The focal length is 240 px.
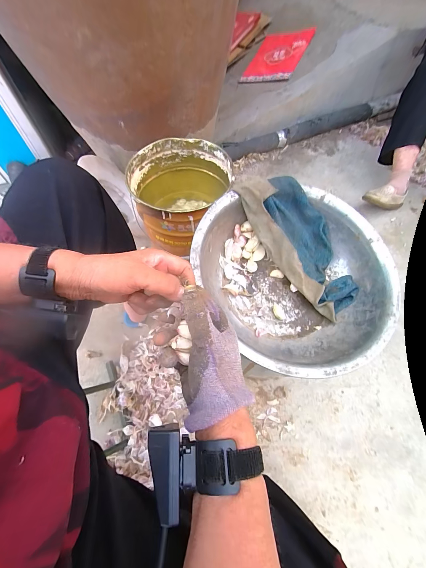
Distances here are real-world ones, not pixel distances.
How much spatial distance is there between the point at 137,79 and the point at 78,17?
0.154m

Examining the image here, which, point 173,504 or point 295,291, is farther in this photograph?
point 295,291

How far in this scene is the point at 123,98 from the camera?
0.684 meters

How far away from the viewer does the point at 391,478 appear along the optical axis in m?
0.637

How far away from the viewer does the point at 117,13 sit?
0.522 meters

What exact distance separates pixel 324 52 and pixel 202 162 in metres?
1.036

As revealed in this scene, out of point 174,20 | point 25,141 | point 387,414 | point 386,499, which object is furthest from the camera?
point 25,141

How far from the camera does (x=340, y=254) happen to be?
1.605ft

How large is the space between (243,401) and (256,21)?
83.07 inches

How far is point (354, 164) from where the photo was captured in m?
1.219

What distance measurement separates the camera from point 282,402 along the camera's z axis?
0.707 meters

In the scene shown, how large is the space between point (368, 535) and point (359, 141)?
162.6 centimetres

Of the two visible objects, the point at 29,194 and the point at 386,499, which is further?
the point at 386,499

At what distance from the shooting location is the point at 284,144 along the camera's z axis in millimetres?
1233

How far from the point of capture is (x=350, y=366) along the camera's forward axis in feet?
1.110

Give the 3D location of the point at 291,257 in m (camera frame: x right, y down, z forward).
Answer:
(0.149, -0.050, 0.453)

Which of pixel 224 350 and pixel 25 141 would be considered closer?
pixel 224 350

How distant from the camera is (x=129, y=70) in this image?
62.0 cm

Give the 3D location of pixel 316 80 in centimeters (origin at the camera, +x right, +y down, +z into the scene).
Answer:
(51.3, -101.3, 118.9)

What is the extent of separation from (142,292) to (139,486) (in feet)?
0.891

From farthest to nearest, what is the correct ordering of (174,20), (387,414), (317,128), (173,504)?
1. (317,128)
2. (387,414)
3. (174,20)
4. (173,504)

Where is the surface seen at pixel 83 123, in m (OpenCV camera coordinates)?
(-0.439, -0.546, 0.814)

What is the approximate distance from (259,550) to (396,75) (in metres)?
1.927
